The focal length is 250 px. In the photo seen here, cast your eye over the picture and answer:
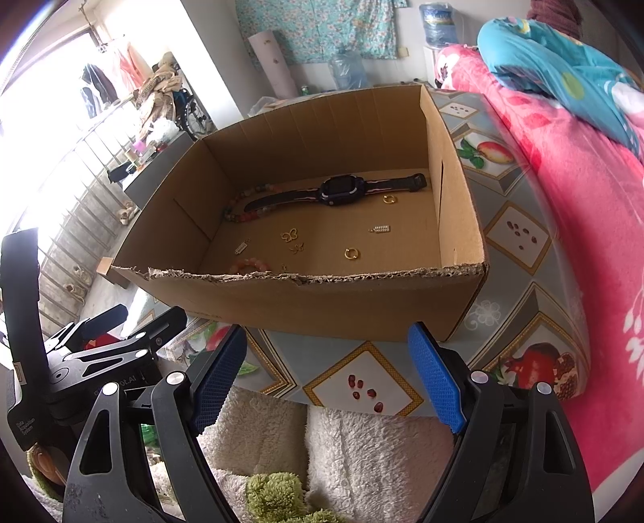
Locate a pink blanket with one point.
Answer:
(584, 201)

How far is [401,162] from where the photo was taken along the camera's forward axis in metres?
0.276

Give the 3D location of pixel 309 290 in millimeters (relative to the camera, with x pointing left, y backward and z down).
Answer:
(9, -115, 12)

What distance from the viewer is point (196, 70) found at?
119.2 centimetres

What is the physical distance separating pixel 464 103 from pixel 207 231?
1.652 ft

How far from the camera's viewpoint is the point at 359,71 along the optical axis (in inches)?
58.90

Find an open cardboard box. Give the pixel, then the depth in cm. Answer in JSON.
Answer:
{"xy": [322, 306], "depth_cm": 13.1}

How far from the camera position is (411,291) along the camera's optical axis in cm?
9.9

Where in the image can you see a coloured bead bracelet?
(243, 216)

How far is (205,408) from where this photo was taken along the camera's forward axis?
0.063 metres

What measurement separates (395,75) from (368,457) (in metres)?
2.330

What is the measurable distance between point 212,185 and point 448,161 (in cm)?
30.6

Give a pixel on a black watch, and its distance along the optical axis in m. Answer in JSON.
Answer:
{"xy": [340, 189], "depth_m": 0.272}

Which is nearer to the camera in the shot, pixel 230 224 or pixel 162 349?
pixel 162 349

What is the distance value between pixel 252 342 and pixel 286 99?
690mm

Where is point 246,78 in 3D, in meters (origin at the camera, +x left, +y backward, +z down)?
(0.662, -1.502, -1.505)

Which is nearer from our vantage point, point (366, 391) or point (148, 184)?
point (366, 391)

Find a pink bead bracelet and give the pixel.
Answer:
(250, 264)

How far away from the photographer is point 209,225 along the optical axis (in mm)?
316

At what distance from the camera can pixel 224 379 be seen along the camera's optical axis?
0.269 feet

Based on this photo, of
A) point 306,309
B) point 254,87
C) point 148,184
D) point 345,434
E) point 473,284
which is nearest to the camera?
point 473,284

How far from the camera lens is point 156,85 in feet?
4.135
